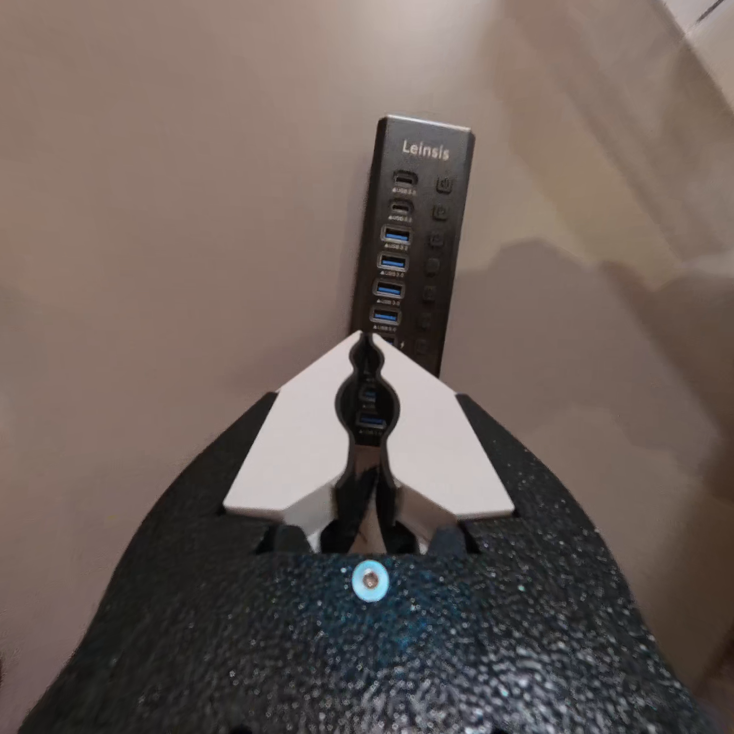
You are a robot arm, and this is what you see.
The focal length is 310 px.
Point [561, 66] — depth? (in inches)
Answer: ~7.1 in
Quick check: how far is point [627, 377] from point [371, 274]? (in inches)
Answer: ~7.0 in
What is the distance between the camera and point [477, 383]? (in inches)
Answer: ~7.4 in
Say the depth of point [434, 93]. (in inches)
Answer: ~6.9 in
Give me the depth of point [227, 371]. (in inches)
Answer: ~6.9 in
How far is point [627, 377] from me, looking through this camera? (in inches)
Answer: ~7.7 in
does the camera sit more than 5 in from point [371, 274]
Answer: yep
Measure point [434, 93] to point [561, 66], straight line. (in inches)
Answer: ~3.1 in
